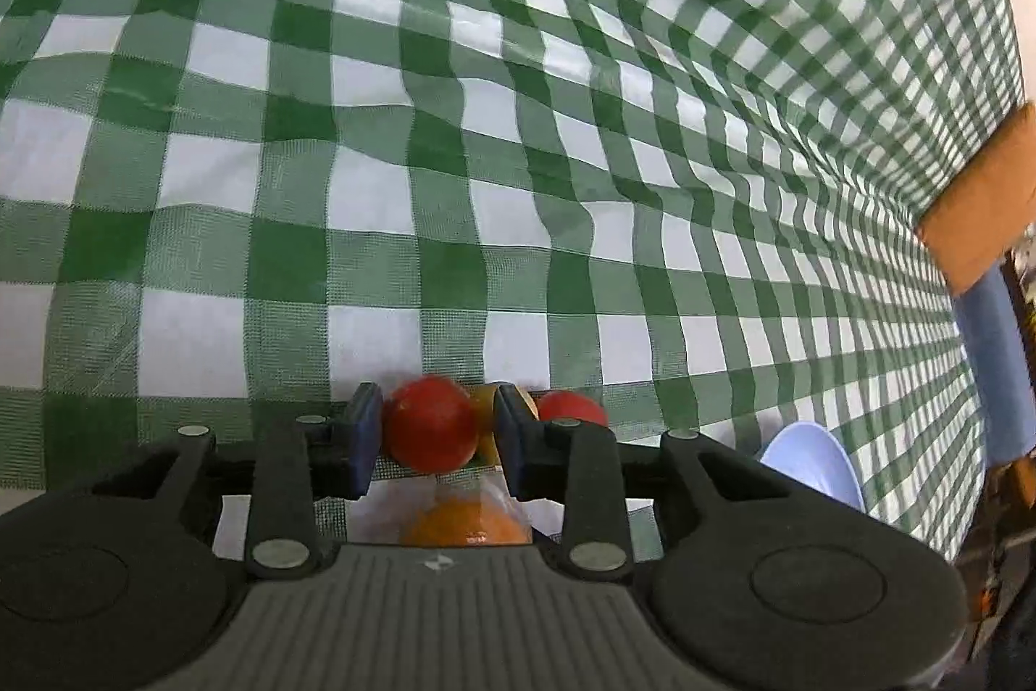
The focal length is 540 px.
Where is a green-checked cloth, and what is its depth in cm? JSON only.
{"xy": [282, 95], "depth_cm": 19.5}
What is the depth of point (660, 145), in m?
0.321
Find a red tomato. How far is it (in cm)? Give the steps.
Position in the image: (430, 418)
Opposite edges: (431, 375), (431, 473)
Apparent span = 473 − 375 = 98 px
True span ≈ 2.9 cm
Depth = focal length × true span / apparent span = 540 × 2.9 / 98 = 16.0 cm
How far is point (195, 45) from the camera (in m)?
0.182
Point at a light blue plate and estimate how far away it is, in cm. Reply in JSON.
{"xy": [805, 452], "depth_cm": 26.0}
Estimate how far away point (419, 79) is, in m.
0.236
